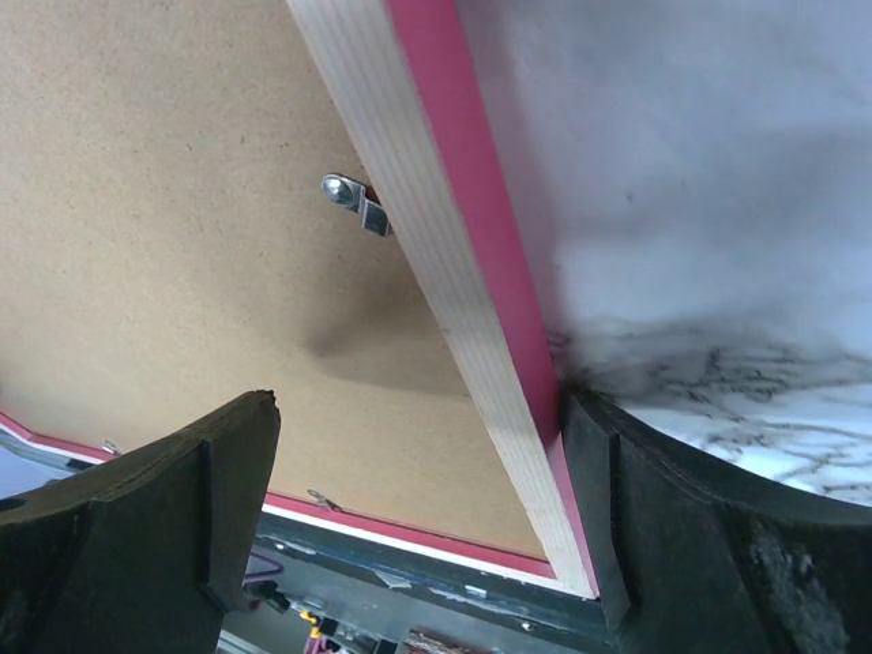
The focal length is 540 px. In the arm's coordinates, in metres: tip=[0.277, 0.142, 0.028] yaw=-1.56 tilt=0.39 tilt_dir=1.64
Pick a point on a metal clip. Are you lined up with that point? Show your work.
Metal clip: pixel (346, 191)
Where the gripper would land: (429, 377)
Gap right in the picture ≈ -0.018 m
Gap up in the picture ≈ 0.058 m
Picture right, in the arm's axes = (cos(yaw), sin(yaw)) = (cos(-1.56), sin(-1.56)) = (0.011, -1.000)
Picture up, in the arm's axes = (-sin(yaw), cos(yaw)) = (1.000, 0.011)
Move = gap right · picture right + gap up · picture up = -0.018 · (0.011, -1.000) + 0.058 · (1.000, 0.011) = (0.058, 0.019) m
Target = tip + move = (0.277, 0.142) + (0.058, 0.019) = (0.335, 0.161) m
Length of the move = √(0.058² + 0.019²) = 0.061 m
Lined up (within 0.02 m)? 0.061 ≥ 0.02, so no
